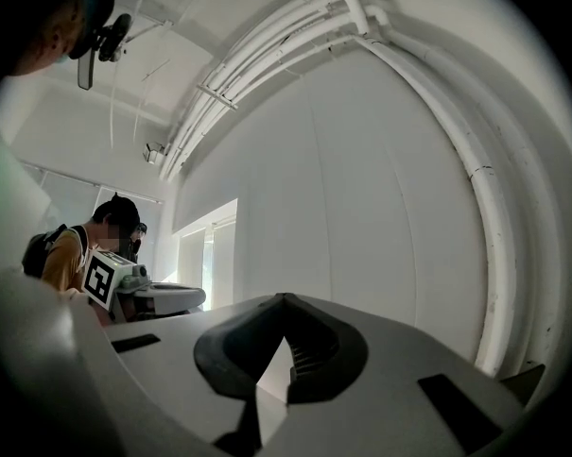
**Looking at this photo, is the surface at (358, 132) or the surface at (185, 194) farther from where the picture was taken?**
The surface at (185, 194).

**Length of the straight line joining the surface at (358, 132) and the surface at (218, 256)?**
120.4 cm.

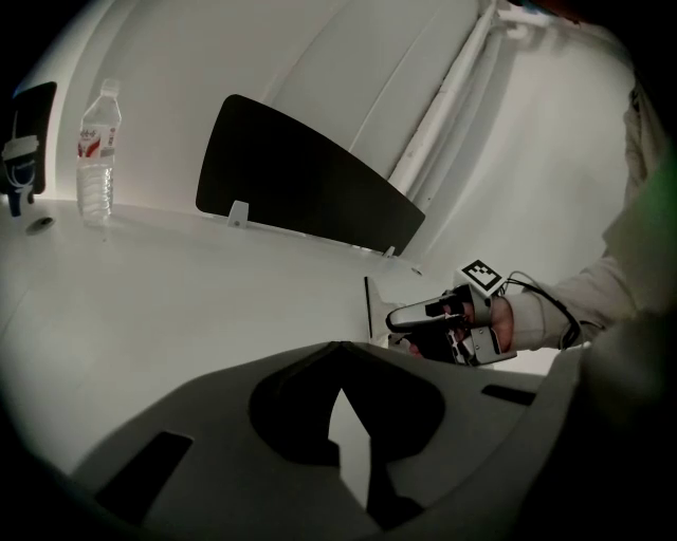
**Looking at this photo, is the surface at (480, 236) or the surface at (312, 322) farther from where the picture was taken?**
The surface at (480, 236).

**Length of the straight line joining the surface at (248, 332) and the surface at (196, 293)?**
8.3 cm.

